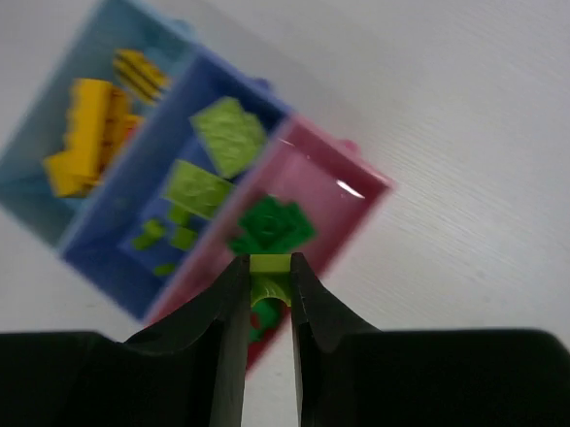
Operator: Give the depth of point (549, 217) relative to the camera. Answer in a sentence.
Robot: Point (549, 217) lies at roughly 10.9 inches from the camera.
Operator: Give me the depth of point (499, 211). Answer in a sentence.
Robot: In camera coordinates, point (499, 211) has a depth of 11.1 inches.
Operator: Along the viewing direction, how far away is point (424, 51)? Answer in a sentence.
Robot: Seen from the camera, point (424, 51) lies at a depth of 11.2 inches.
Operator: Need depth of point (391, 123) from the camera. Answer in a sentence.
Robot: The estimated depth of point (391, 123) from the camera is 11.4 inches.
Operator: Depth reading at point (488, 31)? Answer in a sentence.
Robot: The distance from the camera to point (488, 31) comes out to 11.0 inches.
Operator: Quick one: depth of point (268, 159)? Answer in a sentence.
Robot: Relative to the camera, point (268, 159) sits at a depth of 9.1 inches.
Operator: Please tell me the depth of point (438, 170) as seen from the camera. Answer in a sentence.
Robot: The distance from the camera to point (438, 170) comes out to 11.3 inches.
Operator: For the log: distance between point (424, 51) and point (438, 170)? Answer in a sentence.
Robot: Between point (424, 51) and point (438, 170), the distance is 3.5 inches.
